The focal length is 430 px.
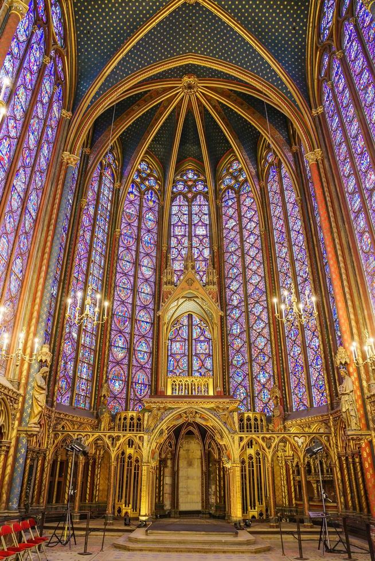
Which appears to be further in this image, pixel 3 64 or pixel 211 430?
pixel 211 430

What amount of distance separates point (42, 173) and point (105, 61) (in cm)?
638

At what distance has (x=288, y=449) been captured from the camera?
15.4 m

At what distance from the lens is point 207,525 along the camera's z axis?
43.7ft

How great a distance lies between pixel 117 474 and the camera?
1548 cm

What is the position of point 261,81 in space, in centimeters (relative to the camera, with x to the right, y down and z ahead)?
(328, -886, 1909)

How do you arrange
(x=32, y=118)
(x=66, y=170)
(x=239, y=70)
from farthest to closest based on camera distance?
(x=239, y=70)
(x=66, y=170)
(x=32, y=118)

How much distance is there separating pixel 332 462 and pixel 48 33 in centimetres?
1794

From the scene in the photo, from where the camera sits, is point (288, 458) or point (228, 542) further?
point (288, 458)

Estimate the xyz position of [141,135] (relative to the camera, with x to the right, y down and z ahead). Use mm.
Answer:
(-2614, -8337, 24625)

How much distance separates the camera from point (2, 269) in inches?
478

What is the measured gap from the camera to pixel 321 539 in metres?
11.8

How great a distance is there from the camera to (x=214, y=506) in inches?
677

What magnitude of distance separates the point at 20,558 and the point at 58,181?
12.2m

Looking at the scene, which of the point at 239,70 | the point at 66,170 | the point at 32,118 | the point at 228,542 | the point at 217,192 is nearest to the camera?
the point at 228,542

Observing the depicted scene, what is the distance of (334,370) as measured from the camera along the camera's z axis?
15.7 m

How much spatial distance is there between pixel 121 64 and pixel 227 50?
15.9 feet

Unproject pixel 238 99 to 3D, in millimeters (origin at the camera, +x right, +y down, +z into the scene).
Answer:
(2742, -9695, 22938)

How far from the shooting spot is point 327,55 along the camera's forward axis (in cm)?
1683

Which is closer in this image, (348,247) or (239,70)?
(348,247)

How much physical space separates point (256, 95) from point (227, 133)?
12.9ft

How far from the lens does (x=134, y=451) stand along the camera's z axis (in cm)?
1548

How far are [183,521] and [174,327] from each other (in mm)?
7729
